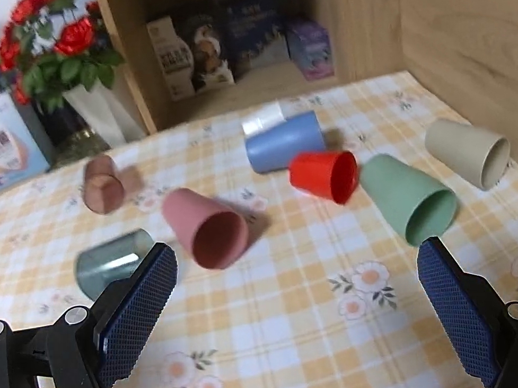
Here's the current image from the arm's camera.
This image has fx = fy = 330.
Okay, so there's the pink cup @ <212, 232>. Is the white flowerpot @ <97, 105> farther from the camera than that, or closer? Return JSON. Answer: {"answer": "farther"}
The white flowerpot is the goal; which way does the teal cup @ <412, 201> move relative to the camera: farther or closer? Return JSON. Answer: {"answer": "farther"}
For a robot that picked up the red cup @ <327, 175>, which way would it carry it to reach the pink cup @ <212, 232>, left or right in the frame? Return JSON. Answer: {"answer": "left"}
For the white flowerpot to end up at the pink cup @ <212, 232>, does it shift right or left? Return JSON. Answer: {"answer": "right"}
Relative to the photo, should the white flowerpot be pushed down or up so it arrives at the teal cup @ <412, 201>? Return JSON. Answer: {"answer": "down"}
Does the teal cup @ <412, 201> have to move farther from or closer to the camera to get to the brown cup @ <103, 194>? Return JSON. Answer: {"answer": "farther"}
Pretend the robot grabs the red cup @ <327, 175> and brings it to the brown cup @ <103, 194>. Does the gripper carry it left or right in the frame? Return JSON. Answer: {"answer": "left"}
